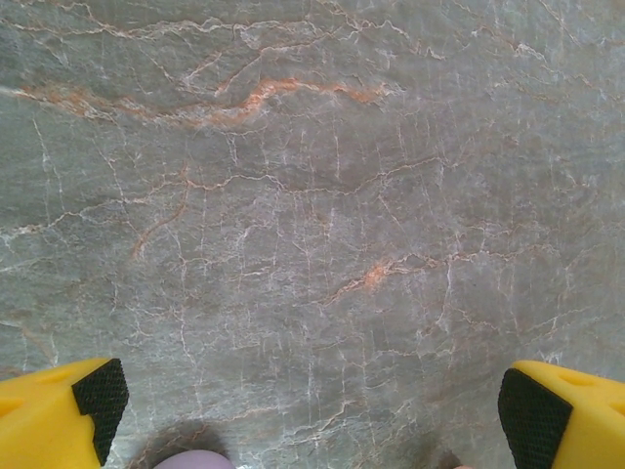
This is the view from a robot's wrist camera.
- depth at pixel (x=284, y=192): 18.8 cm.
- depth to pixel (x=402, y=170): 22.6 cm.
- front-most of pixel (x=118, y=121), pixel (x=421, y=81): Pixel (x=118, y=121).
